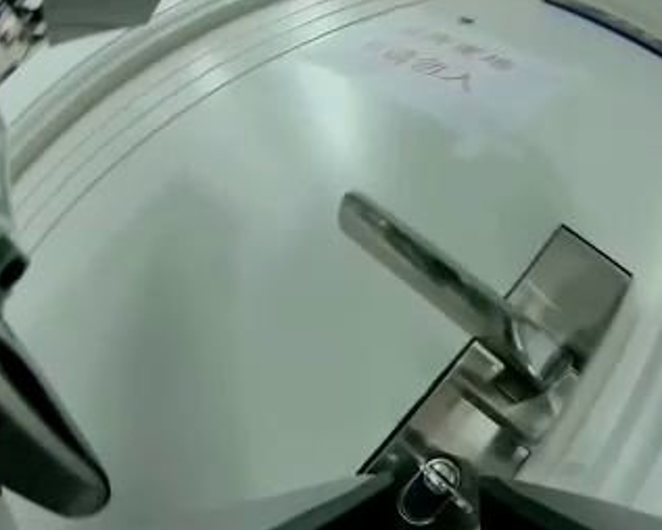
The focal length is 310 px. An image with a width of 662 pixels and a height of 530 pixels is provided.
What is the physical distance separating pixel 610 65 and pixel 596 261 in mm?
409

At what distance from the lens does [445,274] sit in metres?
0.129

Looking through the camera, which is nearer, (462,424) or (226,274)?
(462,424)

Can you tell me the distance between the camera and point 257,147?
0.323 meters

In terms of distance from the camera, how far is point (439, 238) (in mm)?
222

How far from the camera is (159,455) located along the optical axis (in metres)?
0.192

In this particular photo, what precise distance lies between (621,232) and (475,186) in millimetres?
131

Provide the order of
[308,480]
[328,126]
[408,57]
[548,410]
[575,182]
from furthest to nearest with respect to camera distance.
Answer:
[408,57] → [328,126] → [575,182] → [308,480] → [548,410]

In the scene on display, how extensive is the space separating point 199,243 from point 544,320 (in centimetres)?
26.9

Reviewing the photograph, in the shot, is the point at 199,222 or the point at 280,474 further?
the point at 199,222

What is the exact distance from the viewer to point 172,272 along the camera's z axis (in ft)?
0.869

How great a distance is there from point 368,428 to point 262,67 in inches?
18.18

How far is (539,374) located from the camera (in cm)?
10.5

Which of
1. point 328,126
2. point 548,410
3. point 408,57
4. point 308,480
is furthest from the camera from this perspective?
point 408,57

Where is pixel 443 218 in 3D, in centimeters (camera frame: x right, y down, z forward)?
(8.3, -3.8, 23.0)

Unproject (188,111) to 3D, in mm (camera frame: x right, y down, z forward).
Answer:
(-186, -193, 404)

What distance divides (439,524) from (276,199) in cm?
26.0

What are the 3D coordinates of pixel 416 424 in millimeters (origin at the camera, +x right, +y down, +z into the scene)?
(43, 88, 155)

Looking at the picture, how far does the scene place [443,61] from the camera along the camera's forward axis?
0.357 meters

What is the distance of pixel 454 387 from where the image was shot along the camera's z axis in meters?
0.157

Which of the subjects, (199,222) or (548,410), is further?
(199,222)

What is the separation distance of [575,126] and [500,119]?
0.282 feet

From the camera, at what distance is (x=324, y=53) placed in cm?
41.7
